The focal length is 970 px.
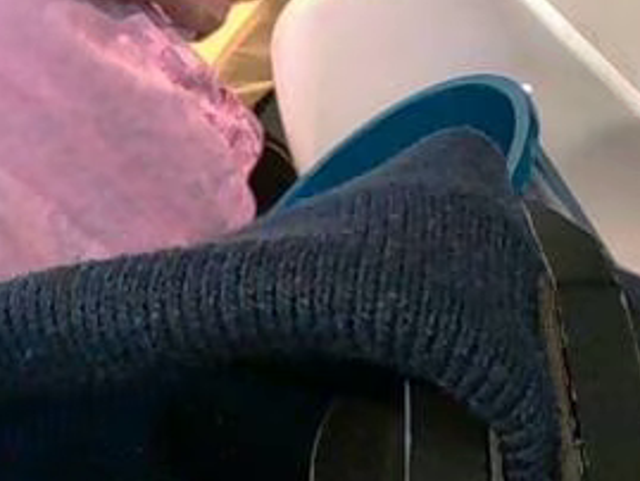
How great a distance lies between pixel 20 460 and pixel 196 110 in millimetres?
833

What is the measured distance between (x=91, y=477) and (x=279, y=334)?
0.03 metres

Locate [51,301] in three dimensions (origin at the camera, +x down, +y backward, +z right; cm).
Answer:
(0.5, -8.1, -2.1)

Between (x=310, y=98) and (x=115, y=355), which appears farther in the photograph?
(x=310, y=98)

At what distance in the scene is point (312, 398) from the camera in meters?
0.08

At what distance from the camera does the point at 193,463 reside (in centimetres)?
9.2

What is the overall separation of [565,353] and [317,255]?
2.0 cm

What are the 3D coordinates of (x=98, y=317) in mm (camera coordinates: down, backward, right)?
(6, -79, -17)

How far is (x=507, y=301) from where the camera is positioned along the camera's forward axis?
75 millimetres

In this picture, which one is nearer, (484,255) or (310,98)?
(484,255)

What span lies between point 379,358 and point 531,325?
0.01 m

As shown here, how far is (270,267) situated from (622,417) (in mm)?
28

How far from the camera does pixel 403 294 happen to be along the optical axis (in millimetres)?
73

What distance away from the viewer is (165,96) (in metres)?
0.88

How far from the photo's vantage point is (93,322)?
0.258 feet

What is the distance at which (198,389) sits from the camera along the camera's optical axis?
0.08 meters

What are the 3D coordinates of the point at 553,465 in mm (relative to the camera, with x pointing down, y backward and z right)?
(16, -70, 17)

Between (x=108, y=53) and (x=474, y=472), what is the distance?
83.1 cm

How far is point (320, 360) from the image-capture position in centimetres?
7.5

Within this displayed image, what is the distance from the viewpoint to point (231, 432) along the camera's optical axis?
8.8 centimetres

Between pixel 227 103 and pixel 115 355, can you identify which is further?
pixel 227 103
